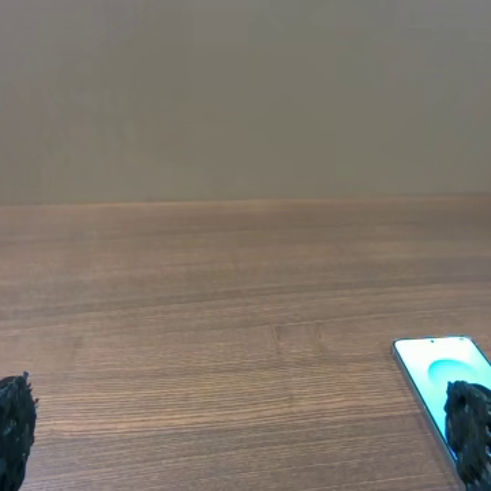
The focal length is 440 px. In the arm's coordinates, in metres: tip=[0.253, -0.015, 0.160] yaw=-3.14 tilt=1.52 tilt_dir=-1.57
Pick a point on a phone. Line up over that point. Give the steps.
Phone: at (441, 360)
Where the gripper would land: below the image
Error right in the image ≈ 0.153 m
Error up in the image ≈ 0.193 m
Image right, in the arm's axes = (cos(yaw), sin(yaw)) = (cos(-3.14), sin(-3.14)) = (-1.000, -0.002)
Image up, in the arm's axes = (-sin(yaw), cos(yaw)) = (0.002, -1.000)
Move = error right × image right + error up × image up = 0.153 × (-1.000, -0.002) + 0.193 × (0.002, -1.000) = (-0.153, -0.193) m
New position = tip + move = (0.253, -0.015) + (-0.153, -0.193) = (0.100, -0.208) m
Distance to move = √((-0.153)² + (-0.193)²) = 0.246 m
Lined up already (within 0.02 m)? 0.246 ≥ 0.02, so no
